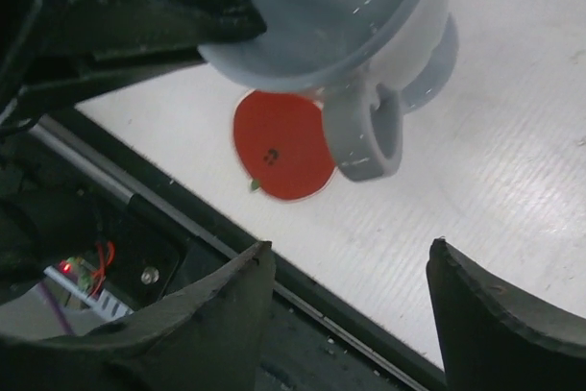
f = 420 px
> Camera view: the red apple-shaped coaster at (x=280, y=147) left or right of the gripper?
left
> Say how far the tool tip is from the grey-blue cup. (Unit: centimeters) Number only.
6.7
> How far forward along the gripper's pointing direction does the red apple-shaped coaster sit relative to the gripper's fingertips in centimeters? Number only.
14.2
